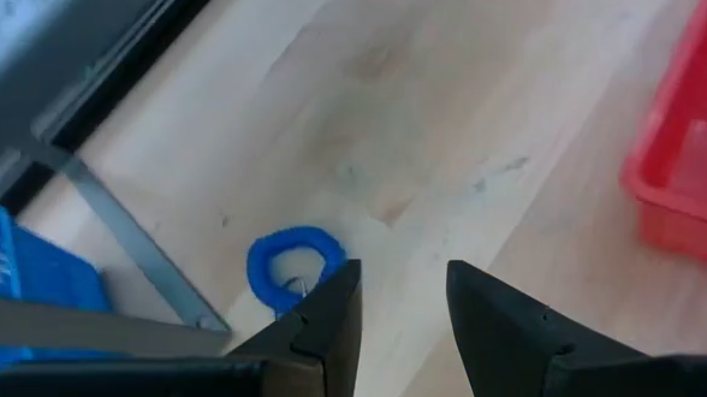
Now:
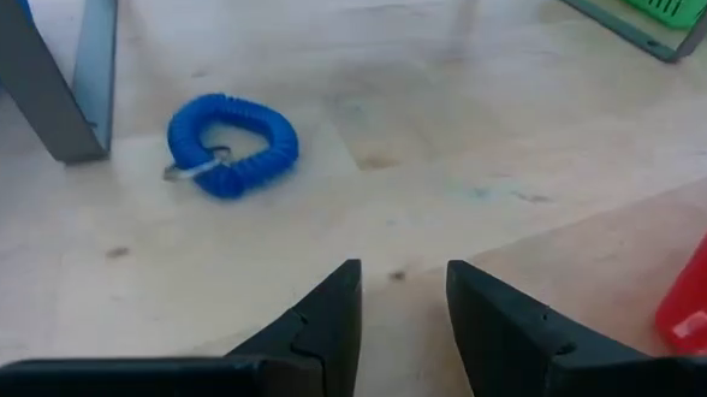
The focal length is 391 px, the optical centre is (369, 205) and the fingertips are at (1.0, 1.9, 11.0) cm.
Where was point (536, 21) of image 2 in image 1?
out of view
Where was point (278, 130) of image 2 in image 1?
[318, 243]
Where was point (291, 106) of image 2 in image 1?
[308, 206]
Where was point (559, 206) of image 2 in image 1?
[537, 159]
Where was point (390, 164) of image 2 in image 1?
[404, 206]
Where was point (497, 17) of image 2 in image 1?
[385, 1]
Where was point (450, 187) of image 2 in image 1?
[455, 197]
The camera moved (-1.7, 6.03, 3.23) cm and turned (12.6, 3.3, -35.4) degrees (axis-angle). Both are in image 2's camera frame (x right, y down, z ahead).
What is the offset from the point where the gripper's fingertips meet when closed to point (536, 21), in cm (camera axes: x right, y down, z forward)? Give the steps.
In image 1: out of view, so can't triangulate
Depth by eye ≈ 25.0 cm
Right of the camera ≈ 10.8 cm
Down from the camera ≈ -11.9 cm
From the fingertips = (right, down, depth) − fingertips = (10.8, -11.9, 25.0) − (1.0, 1.9, 11.0) = (9.8, -13.8, 14.0) cm
Between the fingers? no
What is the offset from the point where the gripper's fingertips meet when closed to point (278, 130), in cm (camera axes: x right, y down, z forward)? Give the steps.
In image 1: (318, 243)
Lens distortion: small
Corrected for the turn = (318, 243) rotated by (-12.6, -3.3, 35.4) degrees = (254, 282)
Parallax in y = 282 − 130 = 152 px
Pixels from centre = 282 − 205 = 77 px
Depth = (focal length × move down − pixels from centre × move ahead) ÷ parallax = (391 × 6.03 − 77 × 3.23) ÷ 152 = (2357.73 − 248.71) ÷ 152 = 2109.02 ÷ 152 = 13.9 cm
Right of the camera = (x − centre x) × depth ÷ focal length = (278 − 369) × 13.9 ÷ 391 = -3.2 cm
Down from the camera = (y − centre y) × depth ÷ focal length = (130 − 205) × 13.9 ÷ 391 = -2.7 cm
From the fingertips = (right, down, depth) − fingertips = (-3.2, -2.7, 13.9) − (1.0, 1.9, 11.0) = (-4.2, -4.6, 2.9) cm
Between the fingers? no
